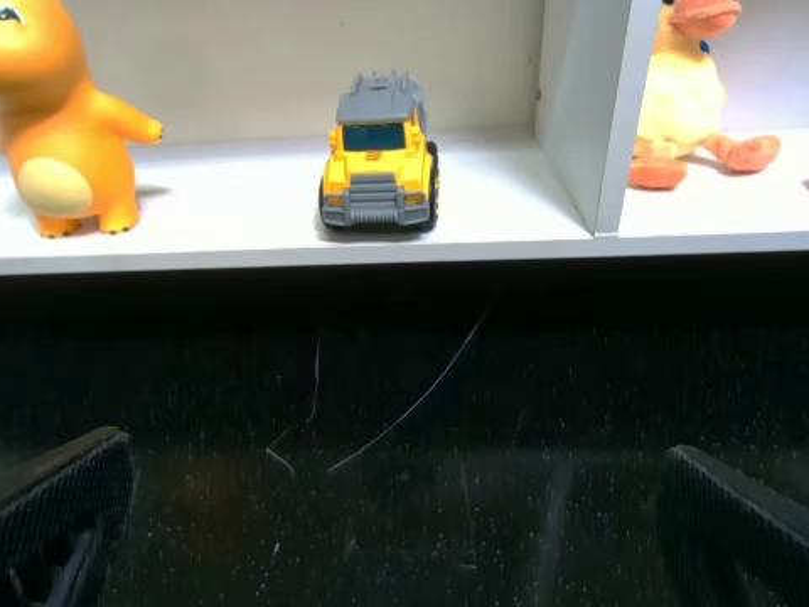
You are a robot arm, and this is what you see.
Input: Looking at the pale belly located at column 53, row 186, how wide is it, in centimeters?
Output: 4.0
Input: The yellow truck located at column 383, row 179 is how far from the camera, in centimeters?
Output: 26.9
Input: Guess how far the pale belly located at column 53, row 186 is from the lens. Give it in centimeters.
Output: 30.5
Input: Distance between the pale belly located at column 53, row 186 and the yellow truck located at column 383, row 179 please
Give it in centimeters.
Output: 18.8
